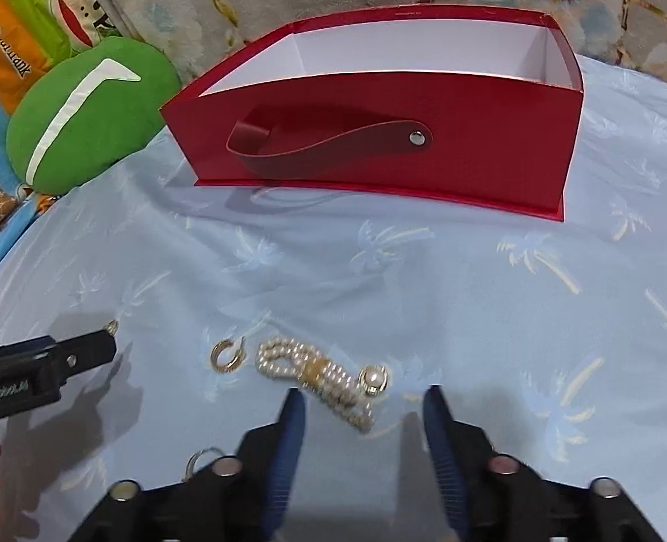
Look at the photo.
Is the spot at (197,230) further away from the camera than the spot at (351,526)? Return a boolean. True
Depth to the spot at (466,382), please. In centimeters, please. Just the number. 13.7
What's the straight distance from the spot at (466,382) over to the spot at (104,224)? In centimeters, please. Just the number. 38.3
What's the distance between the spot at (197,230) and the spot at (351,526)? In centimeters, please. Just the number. 22.7
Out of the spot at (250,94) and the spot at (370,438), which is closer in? spot at (370,438)
